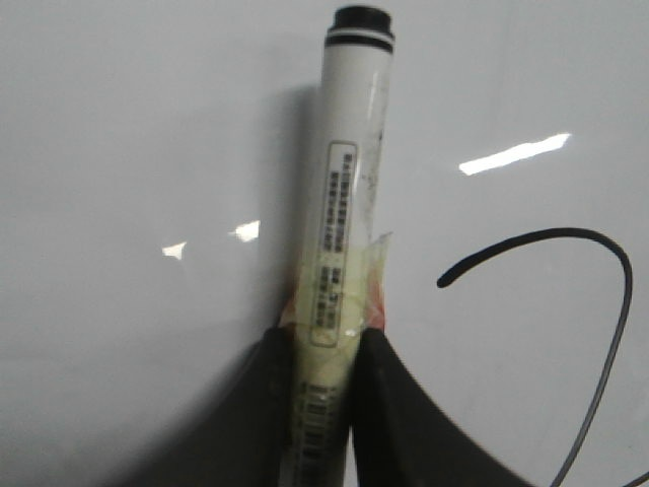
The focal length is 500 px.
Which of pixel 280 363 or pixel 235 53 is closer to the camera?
pixel 280 363

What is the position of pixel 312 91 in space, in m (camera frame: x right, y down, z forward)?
(-0.003, -0.032, 0.122)

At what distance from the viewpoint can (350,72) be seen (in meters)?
0.099

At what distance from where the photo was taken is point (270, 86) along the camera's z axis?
0.119 meters

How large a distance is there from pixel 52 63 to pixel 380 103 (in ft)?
0.221

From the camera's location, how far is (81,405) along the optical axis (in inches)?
4.35

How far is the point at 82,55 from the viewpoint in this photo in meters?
0.104

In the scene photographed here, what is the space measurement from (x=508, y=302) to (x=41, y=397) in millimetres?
124

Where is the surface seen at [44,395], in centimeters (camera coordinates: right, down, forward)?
(-6.0, 3.7, 10.8)

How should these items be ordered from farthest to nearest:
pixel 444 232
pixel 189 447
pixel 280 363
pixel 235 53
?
pixel 444 232 > pixel 235 53 > pixel 280 363 > pixel 189 447

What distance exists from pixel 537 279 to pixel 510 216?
0.023 m

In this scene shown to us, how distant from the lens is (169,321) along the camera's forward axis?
115 millimetres

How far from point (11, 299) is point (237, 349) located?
0.049 m

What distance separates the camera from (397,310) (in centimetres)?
13.7

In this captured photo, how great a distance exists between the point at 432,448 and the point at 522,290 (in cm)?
9.4

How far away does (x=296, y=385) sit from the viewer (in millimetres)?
103

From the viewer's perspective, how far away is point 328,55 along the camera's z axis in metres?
0.101

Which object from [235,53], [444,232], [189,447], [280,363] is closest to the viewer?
[189,447]

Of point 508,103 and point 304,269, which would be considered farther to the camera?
point 508,103

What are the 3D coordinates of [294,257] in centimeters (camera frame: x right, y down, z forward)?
(-0.8, 0.8, 12.4)

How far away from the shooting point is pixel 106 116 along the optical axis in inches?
4.22

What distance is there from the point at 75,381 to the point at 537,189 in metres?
0.133
